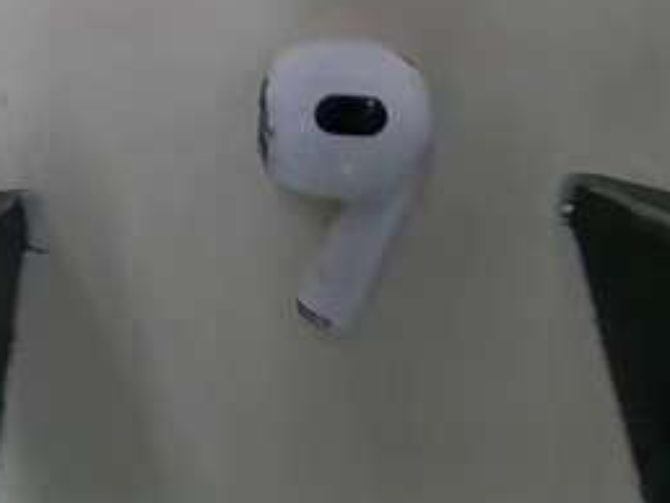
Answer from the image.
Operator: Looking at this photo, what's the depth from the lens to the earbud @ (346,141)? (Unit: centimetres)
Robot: 9.6 cm or so.
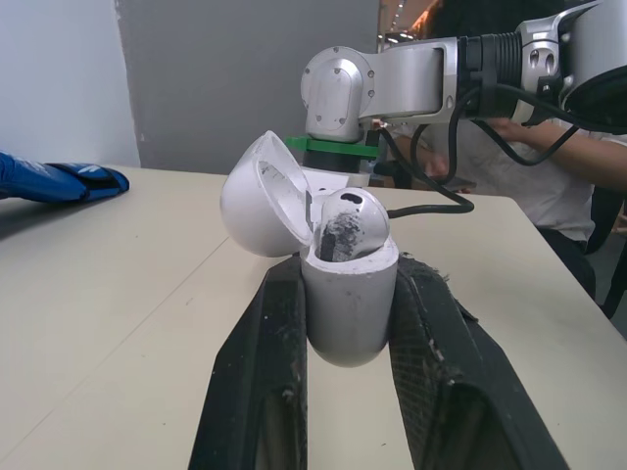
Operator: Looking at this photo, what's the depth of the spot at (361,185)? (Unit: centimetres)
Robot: 31.2 cm or so.
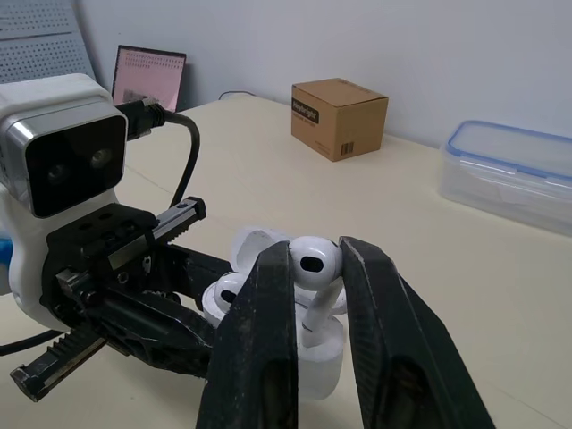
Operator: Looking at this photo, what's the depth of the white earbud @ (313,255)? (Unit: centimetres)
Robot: 9.4 cm or so.
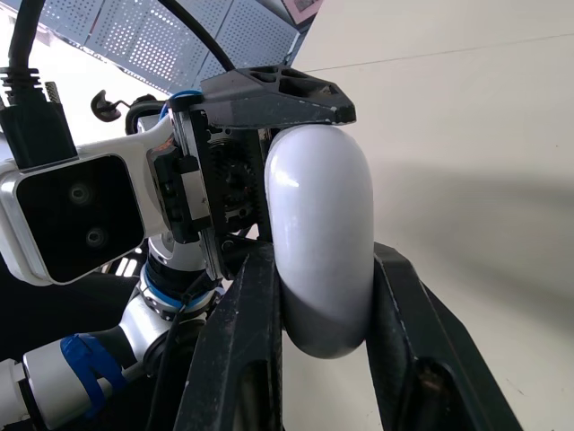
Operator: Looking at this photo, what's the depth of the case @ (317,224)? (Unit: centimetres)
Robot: 6.7 cm or so.
